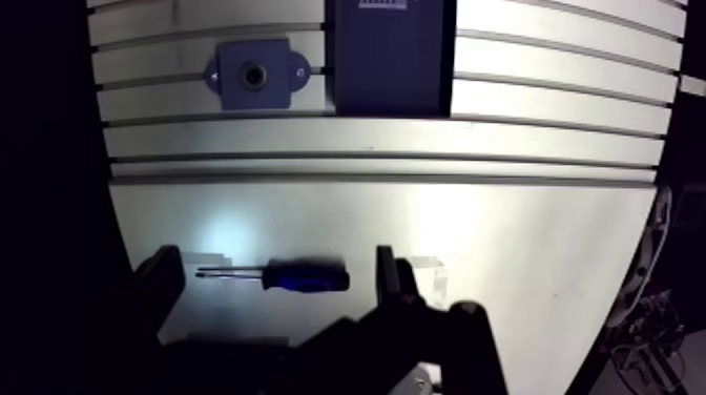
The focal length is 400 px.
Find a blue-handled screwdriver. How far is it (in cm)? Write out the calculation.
Location: (303, 274)
Opposite edges: (272, 260), (272, 287)
Size in pixels = 287 - 260 = 27 px
Actual size ≈ 3.7 cm
Distance = focal length × actual size / size in pixels = 400 × 3.7 / 27 = 54.8 cm
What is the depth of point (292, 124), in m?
0.454
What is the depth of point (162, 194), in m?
0.478
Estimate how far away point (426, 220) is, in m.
0.503
